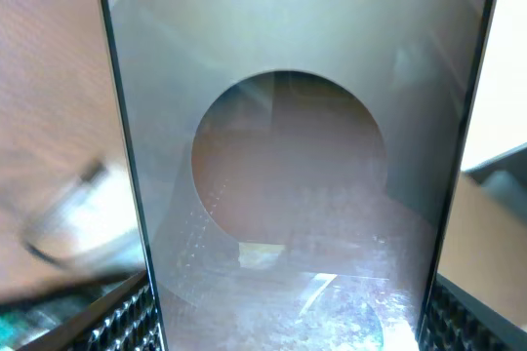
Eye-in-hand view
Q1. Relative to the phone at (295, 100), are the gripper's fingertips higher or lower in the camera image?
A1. lower

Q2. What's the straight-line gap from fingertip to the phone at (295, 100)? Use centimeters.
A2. 6 centimeters

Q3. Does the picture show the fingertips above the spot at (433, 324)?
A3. yes

